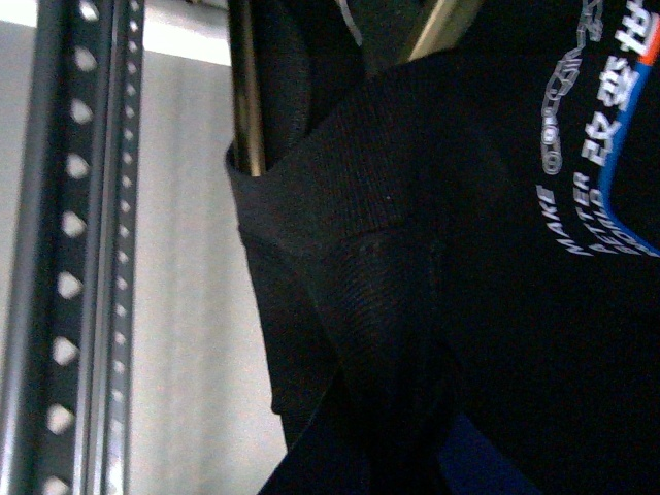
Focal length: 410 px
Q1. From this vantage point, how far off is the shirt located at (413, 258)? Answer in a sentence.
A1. The camera sees the shirt located at (413, 258) at a depth of 64 millimeters.

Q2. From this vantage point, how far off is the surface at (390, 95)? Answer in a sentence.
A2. The camera sees the surface at (390, 95) at a depth of 66 millimeters.

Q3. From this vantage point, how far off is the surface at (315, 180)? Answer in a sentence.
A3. The camera sees the surface at (315, 180) at a depth of 72 millimeters.

